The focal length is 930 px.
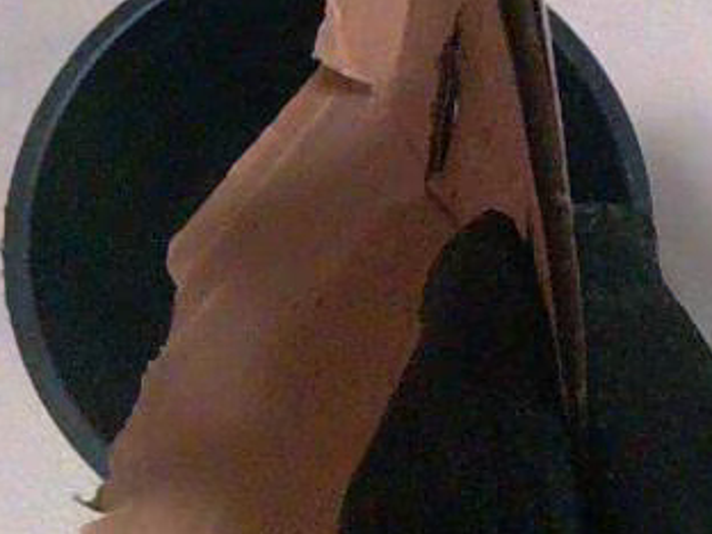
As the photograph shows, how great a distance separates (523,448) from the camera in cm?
6.0

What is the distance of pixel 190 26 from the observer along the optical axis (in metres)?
0.403

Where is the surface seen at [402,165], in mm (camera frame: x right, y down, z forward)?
(8, -17, 157)

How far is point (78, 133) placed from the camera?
387 millimetres

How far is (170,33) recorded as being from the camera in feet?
1.301

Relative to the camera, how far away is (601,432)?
0.201ft

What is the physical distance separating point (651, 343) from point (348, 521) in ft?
0.081

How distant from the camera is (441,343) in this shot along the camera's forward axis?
7.0 cm

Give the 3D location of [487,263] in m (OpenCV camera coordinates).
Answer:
(0.011, 0.000, 0.076)

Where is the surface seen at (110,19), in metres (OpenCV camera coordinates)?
(-0.095, -0.098, 0.372)

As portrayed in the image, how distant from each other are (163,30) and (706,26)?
396 millimetres

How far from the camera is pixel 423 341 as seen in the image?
0.073m

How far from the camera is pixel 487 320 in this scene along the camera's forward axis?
0.070m

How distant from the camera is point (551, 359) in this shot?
0.221ft

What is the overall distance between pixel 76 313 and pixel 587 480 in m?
0.353
